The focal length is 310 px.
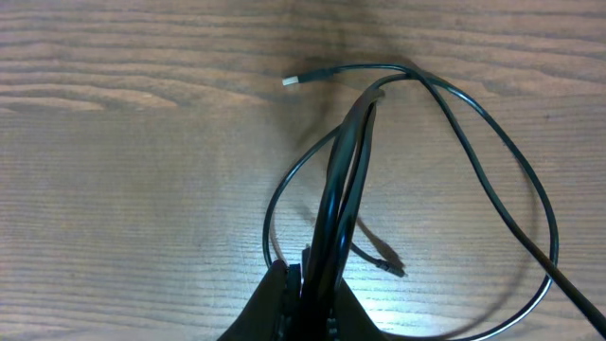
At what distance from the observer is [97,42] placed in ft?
0.805

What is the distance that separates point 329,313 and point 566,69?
0.277 metres

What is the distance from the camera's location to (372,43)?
0.779ft

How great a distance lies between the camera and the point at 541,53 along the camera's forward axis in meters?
0.233

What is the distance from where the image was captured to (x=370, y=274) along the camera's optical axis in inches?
9.58

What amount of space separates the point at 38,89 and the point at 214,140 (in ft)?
0.499

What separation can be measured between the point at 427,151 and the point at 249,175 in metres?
0.141

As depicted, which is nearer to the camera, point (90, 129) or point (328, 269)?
point (328, 269)

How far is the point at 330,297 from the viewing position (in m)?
0.071

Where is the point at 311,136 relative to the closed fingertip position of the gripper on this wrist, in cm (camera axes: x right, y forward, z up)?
(0.6, 14.6, 6.0)

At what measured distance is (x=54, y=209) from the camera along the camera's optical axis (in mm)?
251

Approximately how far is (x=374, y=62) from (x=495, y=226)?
0.159m

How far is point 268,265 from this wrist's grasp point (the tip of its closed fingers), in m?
0.158

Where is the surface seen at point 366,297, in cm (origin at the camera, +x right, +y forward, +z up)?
(4.9, 24.4, -10.1)

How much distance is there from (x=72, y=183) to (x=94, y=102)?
68mm

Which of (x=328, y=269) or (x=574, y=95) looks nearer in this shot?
(x=328, y=269)

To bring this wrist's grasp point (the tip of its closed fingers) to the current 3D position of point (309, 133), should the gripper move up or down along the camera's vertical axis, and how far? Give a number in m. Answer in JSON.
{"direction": "up", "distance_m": 0.063}

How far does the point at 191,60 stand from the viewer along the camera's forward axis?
0.243 m

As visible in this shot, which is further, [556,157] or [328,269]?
[556,157]

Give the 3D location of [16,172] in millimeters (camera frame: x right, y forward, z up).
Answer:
(-239, 252, -1)

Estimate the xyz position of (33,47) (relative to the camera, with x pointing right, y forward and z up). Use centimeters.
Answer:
(-22.1, 24.8, 10.0)

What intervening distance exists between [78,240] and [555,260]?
38.3cm

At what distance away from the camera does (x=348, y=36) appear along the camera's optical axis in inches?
9.37

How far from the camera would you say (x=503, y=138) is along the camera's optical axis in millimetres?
236

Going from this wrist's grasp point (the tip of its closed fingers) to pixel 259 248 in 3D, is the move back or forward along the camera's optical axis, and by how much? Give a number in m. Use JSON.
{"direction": "forward", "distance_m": 0.151}
